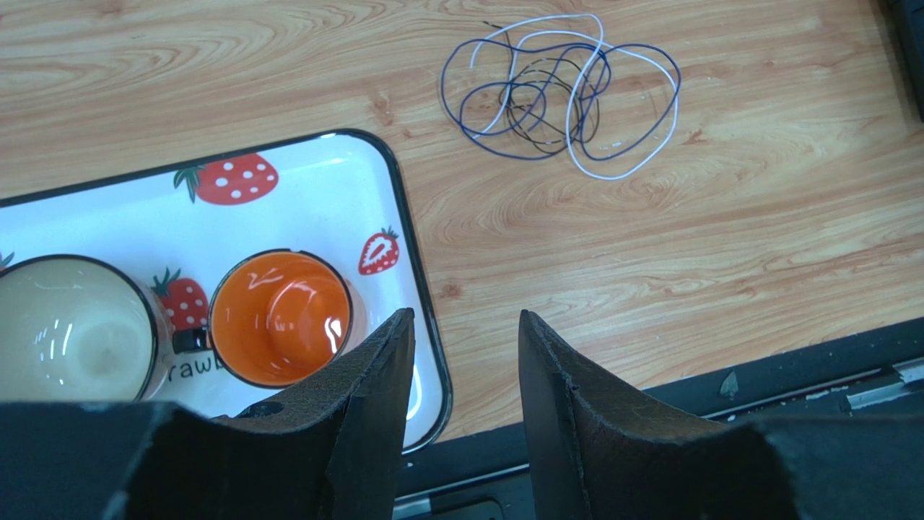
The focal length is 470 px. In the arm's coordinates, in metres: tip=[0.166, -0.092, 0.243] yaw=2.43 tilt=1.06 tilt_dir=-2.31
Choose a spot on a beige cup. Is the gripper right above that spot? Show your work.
Beige cup: pixel (71, 325)
Spot straight below the gripper: (451, 340)
Offset right in the image ~ -0.283 m
Offset up in the image ~ 0.007 m
Image right, in the arm's axes = (cos(yaw), sin(yaw)) = (cos(2.43), sin(2.43)) = (-0.757, 0.653)
Image up, in the arm's axes = (-sin(yaw), cos(yaw)) = (-0.653, -0.757)
Move = offset right * image right + offset up * image up = -0.283 * (-0.757, 0.653) + 0.007 * (-0.653, -0.757) = (0.210, -0.190) m
Target = tip + move = (0.166, -0.092) + (0.210, -0.190) = (0.376, -0.282) m
Length of the move = sqrt(0.210**2 + (-0.190)**2) = 0.283 m
Lined up (within 0.02 m)? 0.283 >= 0.02, so no
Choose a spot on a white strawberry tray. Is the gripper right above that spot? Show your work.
White strawberry tray: pixel (401, 209)
Spot straight below the gripper: (451, 340)
Offset right in the image ~ -0.043 m
Offset up in the image ~ 0.105 m
Image right, in the arm's axes = (cos(yaw), sin(yaw)) = (cos(2.43), sin(2.43)) = (-0.757, 0.653)
Image up, in the arm's axes = (-sin(yaw), cos(yaw)) = (-0.653, -0.757)
Move = offset right * image right + offset up * image up = -0.043 * (-0.757, 0.653) + 0.105 * (-0.653, -0.757) = (-0.036, -0.108) m
Target = tip + move = (0.166, -0.092) + (-0.036, -0.108) = (0.130, -0.200) m
Length of the move = sqrt((-0.036)**2 + (-0.108)**2) = 0.114 m
Lined up (within 0.02 m)? 0.114 >= 0.02, so no
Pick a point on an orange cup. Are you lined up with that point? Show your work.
Orange cup: pixel (280, 316)
Spot straight below the gripper: (451, 340)
Offset right in the image ~ -0.134 m
Offset up in the image ~ 0.016 m
Image right, in the arm's axes = (cos(yaw), sin(yaw)) = (cos(2.43), sin(2.43)) = (-0.757, 0.653)
Image up, in the arm's axes = (-sin(yaw), cos(yaw)) = (-0.653, -0.757)
Move = offset right * image right + offset up * image up = -0.134 * (-0.757, 0.653) + 0.016 * (-0.653, -0.757) = (0.091, -0.100) m
Target = tip + move = (0.166, -0.092) + (0.091, -0.100) = (0.257, -0.192) m
Length of the move = sqrt(0.091**2 + (-0.100)**2) = 0.135 m
Lined up (within 0.02 m)? 0.135 >= 0.02, so no
